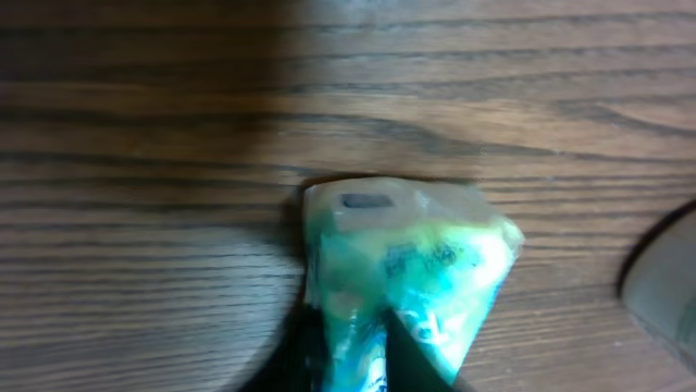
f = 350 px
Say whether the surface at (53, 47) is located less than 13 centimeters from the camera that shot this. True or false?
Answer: true
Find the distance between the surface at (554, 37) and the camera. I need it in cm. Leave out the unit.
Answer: 8.9
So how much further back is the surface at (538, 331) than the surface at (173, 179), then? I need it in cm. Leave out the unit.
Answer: 6.8
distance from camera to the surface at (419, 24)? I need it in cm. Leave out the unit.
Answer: 8.0
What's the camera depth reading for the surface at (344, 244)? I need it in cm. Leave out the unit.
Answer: 7.9
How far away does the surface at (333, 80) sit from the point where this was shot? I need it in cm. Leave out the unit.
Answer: 8.2
